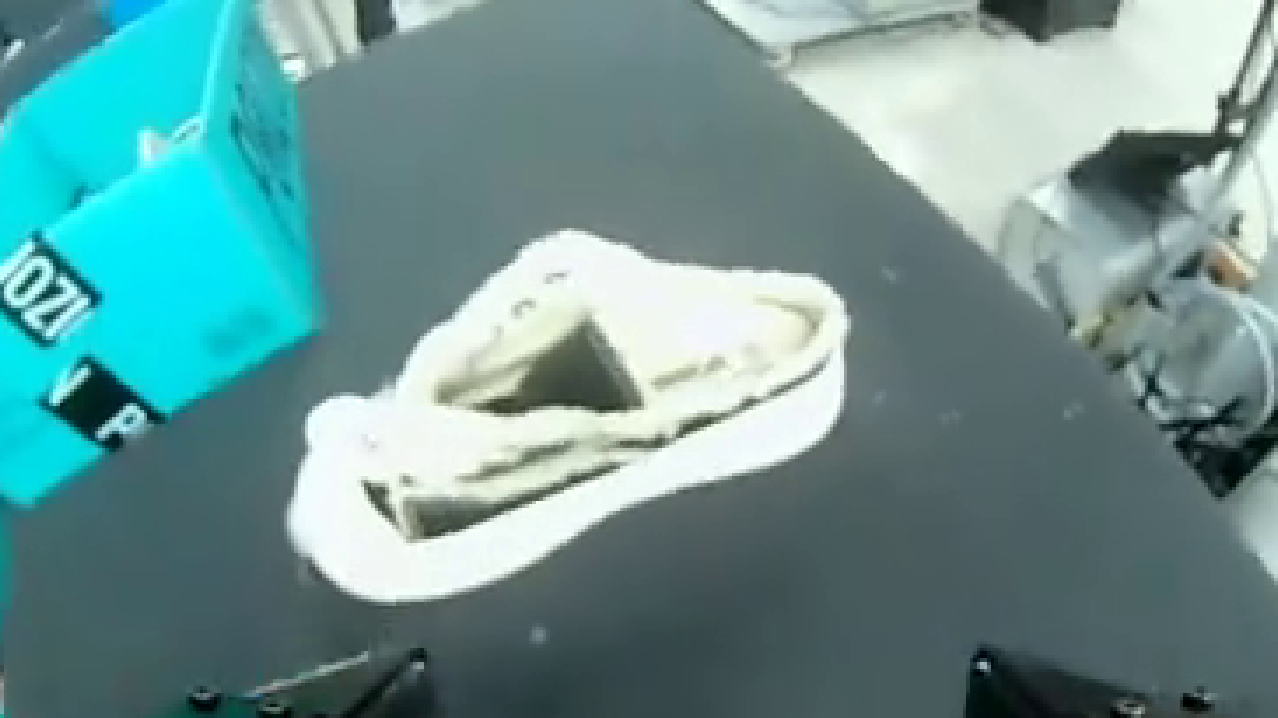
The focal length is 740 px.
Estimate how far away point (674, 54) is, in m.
0.569
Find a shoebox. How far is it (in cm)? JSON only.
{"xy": [120, 260], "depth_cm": 30.6}
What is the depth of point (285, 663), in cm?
30.1
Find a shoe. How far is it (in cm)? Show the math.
Position in the image: (600, 383)
Edges: (504, 271), (606, 516)
Apparent size = √((606 - 504)² + (516 - 271)²) = 265 px
True size ≈ 11.5 cm
Depth = focal length × true size / apparent size = 740 × 11.5 / 265 = 32.1 cm
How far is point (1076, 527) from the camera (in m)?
0.309
